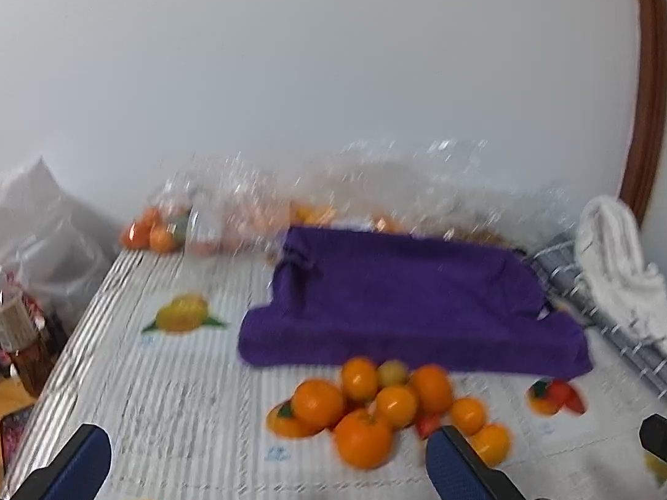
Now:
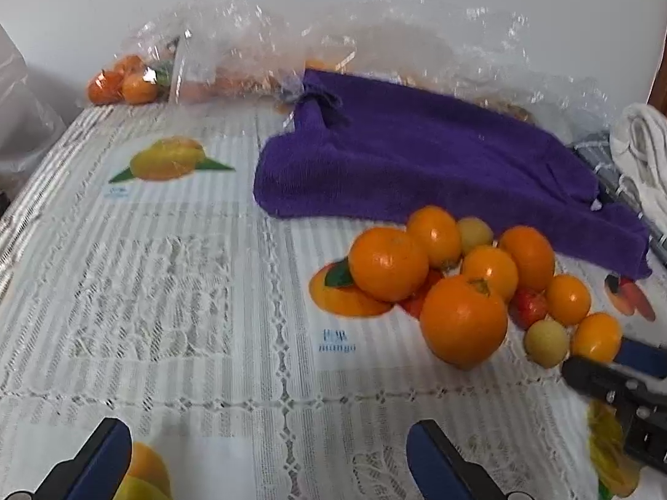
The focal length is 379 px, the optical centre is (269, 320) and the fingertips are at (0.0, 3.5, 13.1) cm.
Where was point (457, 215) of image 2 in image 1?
[380, 361]
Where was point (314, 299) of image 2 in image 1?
[268, 426]
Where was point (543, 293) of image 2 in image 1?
[447, 412]
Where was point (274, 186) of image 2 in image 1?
[251, 345]
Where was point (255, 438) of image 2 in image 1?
out of view
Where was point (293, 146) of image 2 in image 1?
[263, 318]
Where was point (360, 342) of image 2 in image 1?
[293, 454]
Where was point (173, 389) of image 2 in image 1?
[178, 476]
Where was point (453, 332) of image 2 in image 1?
[349, 450]
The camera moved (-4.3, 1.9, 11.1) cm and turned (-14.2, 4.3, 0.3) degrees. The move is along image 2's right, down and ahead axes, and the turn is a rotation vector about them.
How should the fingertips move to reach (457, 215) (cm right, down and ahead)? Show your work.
Same point in image 1: (380, 361)
Lens distortion: too large to triangulate
Depth: about 21.3 cm
Right of the camera: about 12.0 cm
Down from the camera: about -6.7 cm
From the fingertips = (right, down, depth) - fingertips = (12.0, -6.7, 21.3) - (0.0, 3.5, 13.1) = (12.0, -10.2, 8.2) cm
Between the fingers? no
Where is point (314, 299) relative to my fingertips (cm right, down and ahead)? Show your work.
Same point in image 1: (268, 426)
Lens distortion: small
With the camera's turn undone = (268, 426) rotated by (14.2, -4.3, -0.3) degrees = (240, 330)
Shift in x = 240 - 314 = -74 px
Pixels from centre = 240 - 269 = -29 px
Depth = (focal length * move right - pixels from centre * move ahead) / shift = (379 * (-4.3) - (-29) * 11.1) / (-74) = (-1629.7 - (-321.9)) / (-74) = -1307.8 / (-74) = 17.7 cm
Right of the camera = (x - centre x) * depth / focal length = (314 - 269) * 17.7 / 379 = 2.1 cm
Down from the camera = (y - centre y) * depth / focal length = (299 - 320) * 17.7 / 379 = -1.0 cm
From the fingertips = (right, down, depth) - fingertips = (2.1, -1.0, 17.7) - (0.0, 3.5, 13.1) = (2.1, -4.5, 4.6) cm
Between the fingers? no
